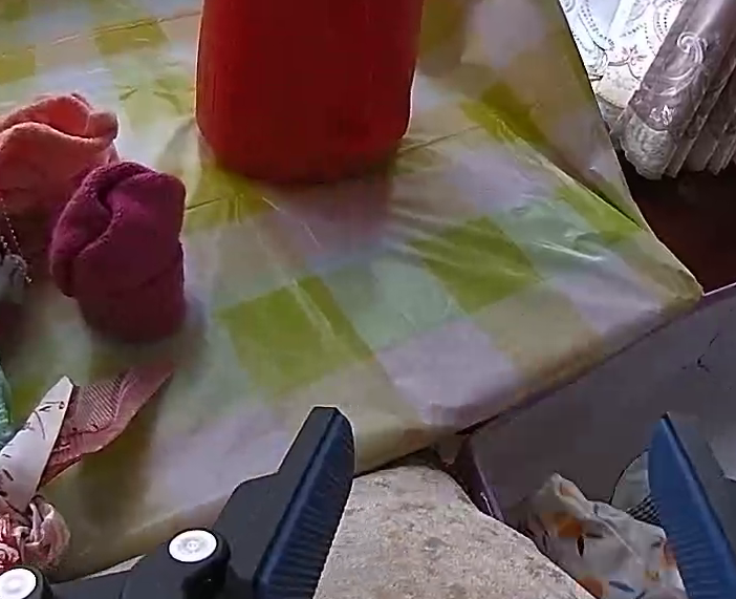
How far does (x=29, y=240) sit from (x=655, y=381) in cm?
45.0

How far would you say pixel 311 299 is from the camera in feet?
1.060

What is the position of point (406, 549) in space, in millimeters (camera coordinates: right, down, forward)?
(10, 82, 203)

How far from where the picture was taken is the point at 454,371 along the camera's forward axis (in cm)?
30.4

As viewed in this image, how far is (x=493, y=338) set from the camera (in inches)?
12.57

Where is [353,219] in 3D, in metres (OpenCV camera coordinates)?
(-0.008, -0.044, 0.364)

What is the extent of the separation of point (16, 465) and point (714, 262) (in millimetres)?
1584

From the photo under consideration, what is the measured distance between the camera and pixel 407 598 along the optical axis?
18.1 cm

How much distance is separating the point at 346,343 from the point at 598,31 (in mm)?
1165

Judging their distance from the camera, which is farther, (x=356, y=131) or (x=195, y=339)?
(x=356, y=131)

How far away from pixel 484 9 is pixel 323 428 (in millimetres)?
408

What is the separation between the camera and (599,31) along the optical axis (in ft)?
3.956

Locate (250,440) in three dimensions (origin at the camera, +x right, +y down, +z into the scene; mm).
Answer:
(-51, 59, 268)

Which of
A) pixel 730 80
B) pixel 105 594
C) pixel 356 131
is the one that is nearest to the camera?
pixel 105 594

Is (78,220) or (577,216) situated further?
(577,216)

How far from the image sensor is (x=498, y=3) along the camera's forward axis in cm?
42.7

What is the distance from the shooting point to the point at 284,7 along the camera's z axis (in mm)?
299

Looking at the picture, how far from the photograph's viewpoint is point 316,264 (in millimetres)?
338

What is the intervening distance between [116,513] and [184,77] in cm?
32.4

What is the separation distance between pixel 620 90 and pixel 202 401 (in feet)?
4.485

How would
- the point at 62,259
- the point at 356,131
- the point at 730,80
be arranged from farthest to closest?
the point at 730,80, the point at 356,131, the point at 62,259

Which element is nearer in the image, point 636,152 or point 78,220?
point 78,220

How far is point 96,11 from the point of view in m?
0.507
